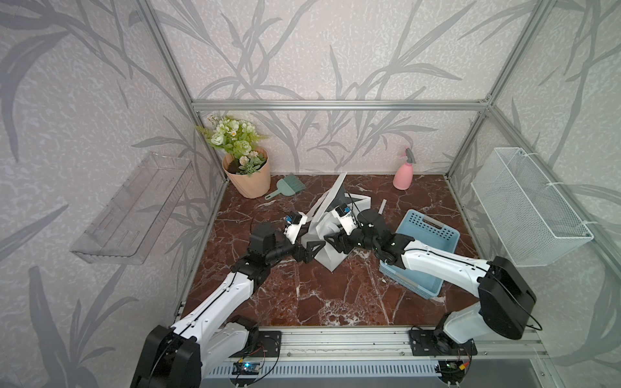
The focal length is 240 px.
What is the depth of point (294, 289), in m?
0.866
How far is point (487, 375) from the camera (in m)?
0.708
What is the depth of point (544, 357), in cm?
73.5
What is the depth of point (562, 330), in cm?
68.5
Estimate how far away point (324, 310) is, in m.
0.820
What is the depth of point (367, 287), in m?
0.869
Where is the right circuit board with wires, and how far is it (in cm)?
(448, 368), 77.6 cm
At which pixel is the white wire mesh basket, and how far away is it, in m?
(537, 228), 0.622 m
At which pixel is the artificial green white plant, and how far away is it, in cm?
(239, 146), 93.2 cm
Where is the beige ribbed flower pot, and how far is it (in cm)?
(257, 185), 103.7 cm
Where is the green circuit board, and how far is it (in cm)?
(239, 369), 71.2 cm
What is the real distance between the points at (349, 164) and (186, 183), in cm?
74.4
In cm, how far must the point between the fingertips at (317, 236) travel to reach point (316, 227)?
4.3
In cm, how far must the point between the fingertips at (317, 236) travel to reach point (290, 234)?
11.2
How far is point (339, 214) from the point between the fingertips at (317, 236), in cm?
12.2
